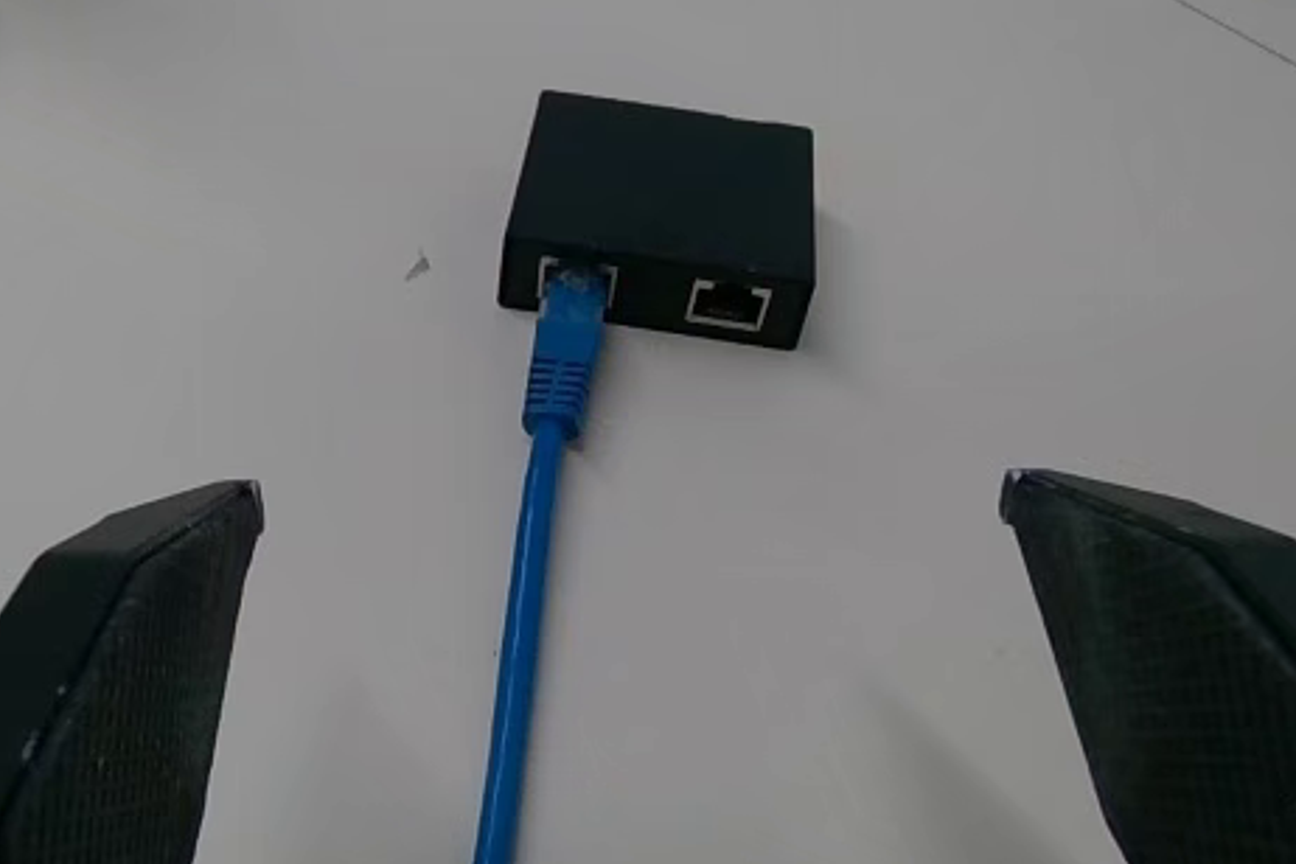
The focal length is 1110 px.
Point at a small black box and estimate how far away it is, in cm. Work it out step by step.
Position in the image: (685, 203)
Edges: (513, 197), (813, 241)
Span in pixels = √((813 − 513)² + (241 − 197)²) = 303 px
True span ≈ 5.1 cm
Distance = focal length × true span / span in pixels = 1110 × 5.1 / 303 = 18.7 cm
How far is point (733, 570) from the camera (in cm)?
16.5
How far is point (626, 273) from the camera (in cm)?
18.5
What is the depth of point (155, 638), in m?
0.076
